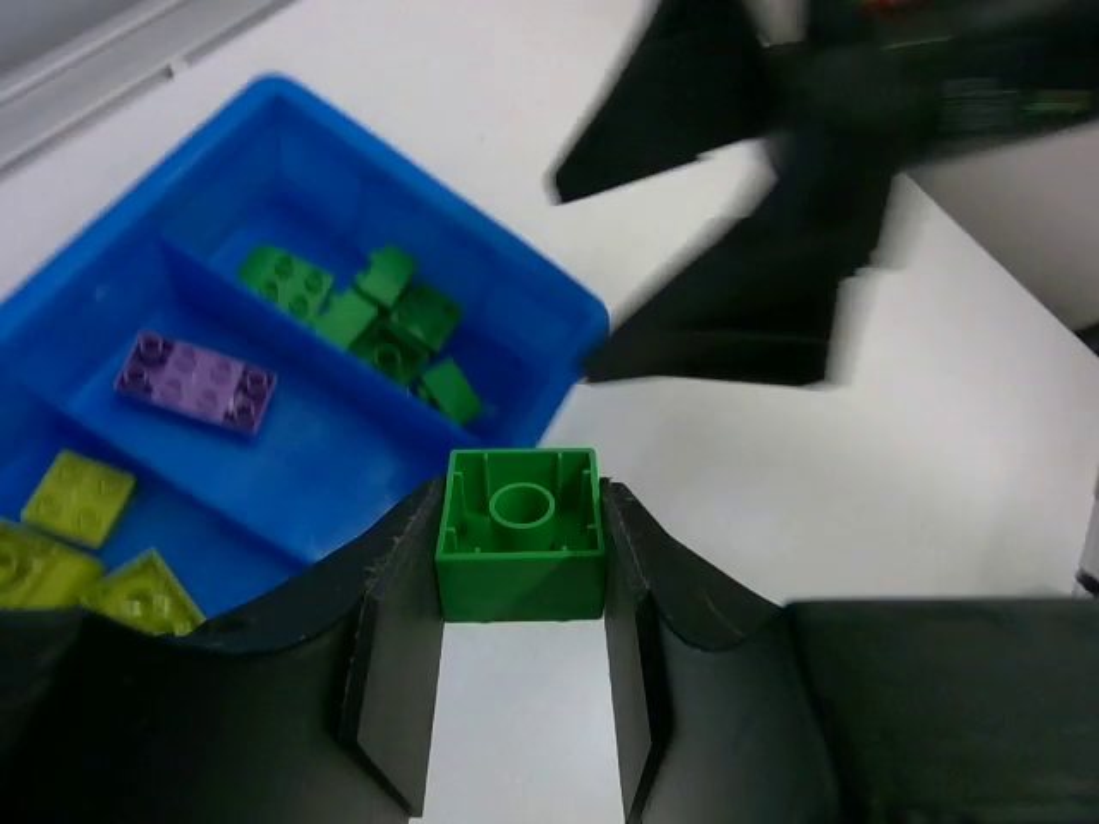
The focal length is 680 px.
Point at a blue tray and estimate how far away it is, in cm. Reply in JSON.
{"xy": [280, 172], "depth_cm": 35.6}
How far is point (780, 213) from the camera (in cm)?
16.7
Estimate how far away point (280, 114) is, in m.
0.316
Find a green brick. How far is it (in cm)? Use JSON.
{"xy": [521, 557], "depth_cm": 12.5}
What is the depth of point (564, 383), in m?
0.314
